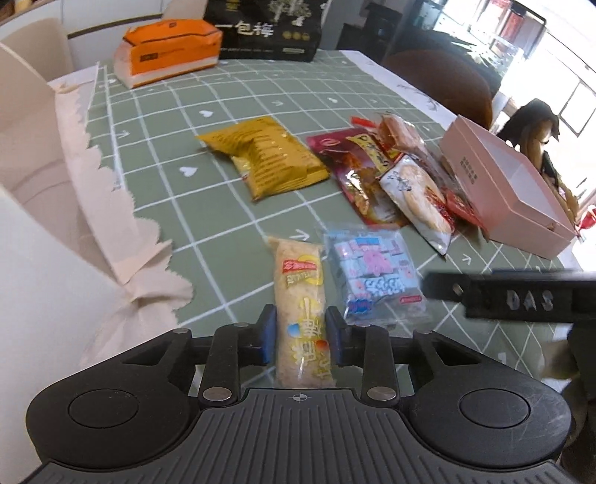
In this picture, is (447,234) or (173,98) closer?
(447,234)

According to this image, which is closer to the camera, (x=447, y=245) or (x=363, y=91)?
(x=447, y=245)

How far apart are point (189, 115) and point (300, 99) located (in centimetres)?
16.3

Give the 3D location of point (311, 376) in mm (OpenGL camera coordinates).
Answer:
(6, -61, -120)

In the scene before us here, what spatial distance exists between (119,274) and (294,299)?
4.42 inches

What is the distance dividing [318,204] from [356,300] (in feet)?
0.32

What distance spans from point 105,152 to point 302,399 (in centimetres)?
28.0

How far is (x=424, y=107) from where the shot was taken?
506 mm

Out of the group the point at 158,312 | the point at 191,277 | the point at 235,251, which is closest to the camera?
the point at 158,312

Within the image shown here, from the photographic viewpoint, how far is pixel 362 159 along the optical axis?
0.872 feet

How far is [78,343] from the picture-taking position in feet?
0.36

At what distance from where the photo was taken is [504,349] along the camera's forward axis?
19.9 centimetres

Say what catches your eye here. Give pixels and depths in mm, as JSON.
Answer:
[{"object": "loose yellow foil pouch", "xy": [265, 156], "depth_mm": 220}, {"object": "orange tissue pack", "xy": [168, 48], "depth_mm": 288}]

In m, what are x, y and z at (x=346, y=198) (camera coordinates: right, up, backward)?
(0.044, 0.043, -0.253)

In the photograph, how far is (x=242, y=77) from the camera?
0.36 metres

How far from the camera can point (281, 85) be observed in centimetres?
37.3

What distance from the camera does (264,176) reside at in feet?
0.71

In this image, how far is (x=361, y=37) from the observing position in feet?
5.71
